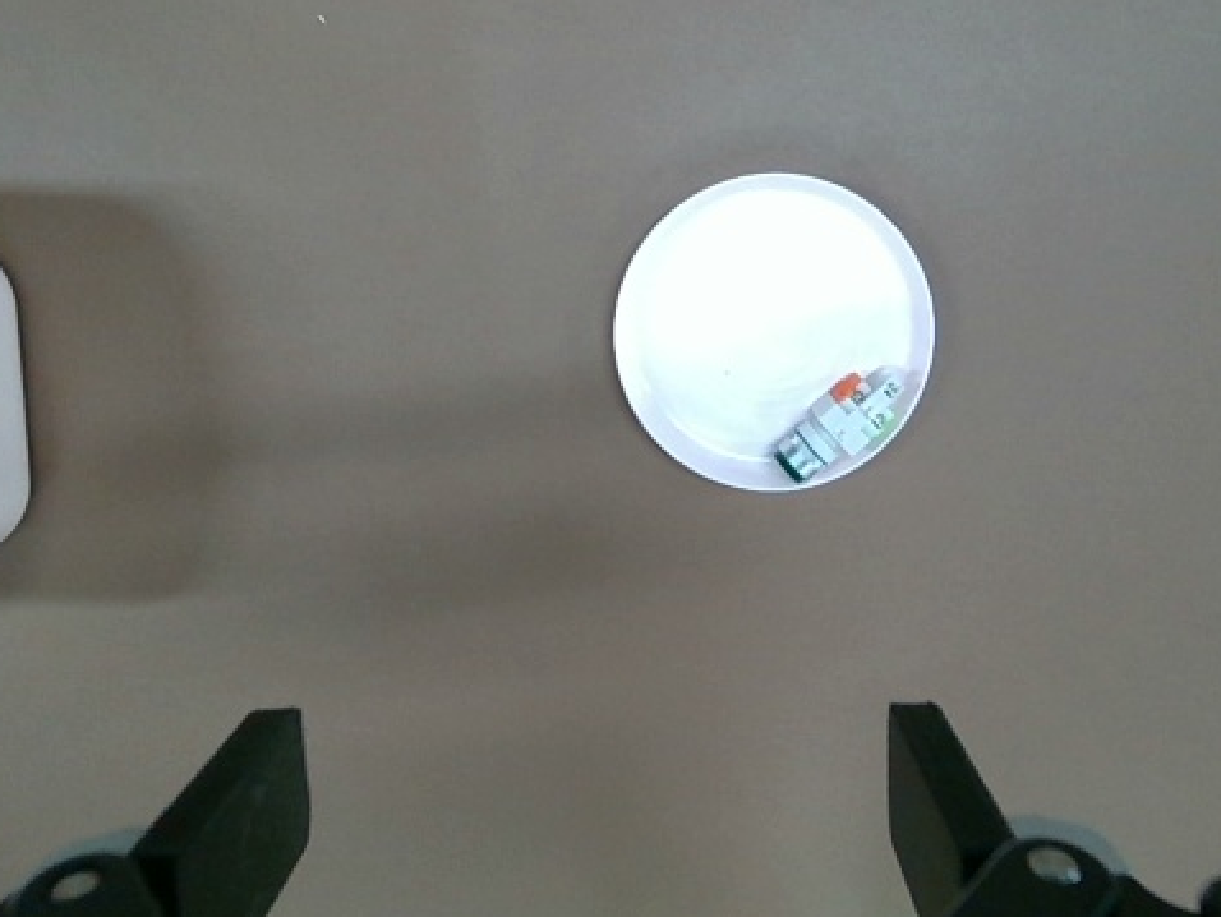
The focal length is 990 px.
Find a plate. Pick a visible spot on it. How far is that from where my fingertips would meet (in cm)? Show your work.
Where the fingertips would meet: at (597, 721), depth ≈ 16.4 cm
Plate: at (772, 287), depth ≈ 57.9 cm
Ahead = object depth − fingertip depth = 57.9 − 16.4 = 41.5 cm
Right of the fingertips ≈ 7.5 cm
Down from the fingertips ≈ -10.3 cm
Total distance = √(ahead² + right² + down²) = √(41.5² + 7.5² + (-10.3)²) = 43.4 cm
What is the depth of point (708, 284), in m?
0.58
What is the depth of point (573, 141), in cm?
57.6
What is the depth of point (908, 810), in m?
0.14
